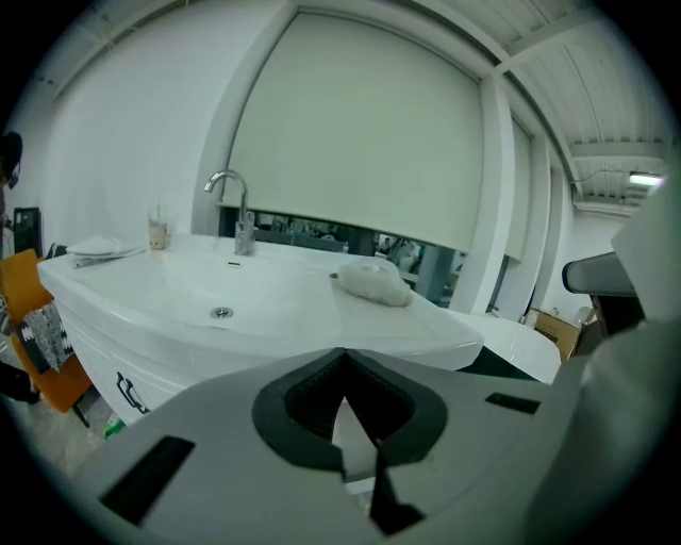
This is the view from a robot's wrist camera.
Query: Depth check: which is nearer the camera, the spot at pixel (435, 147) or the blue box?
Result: This photo doesn't show any blue box.
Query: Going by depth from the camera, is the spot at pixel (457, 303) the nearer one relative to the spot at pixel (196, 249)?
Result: no
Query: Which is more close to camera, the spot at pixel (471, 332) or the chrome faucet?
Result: the spot at pixel (471, 332)
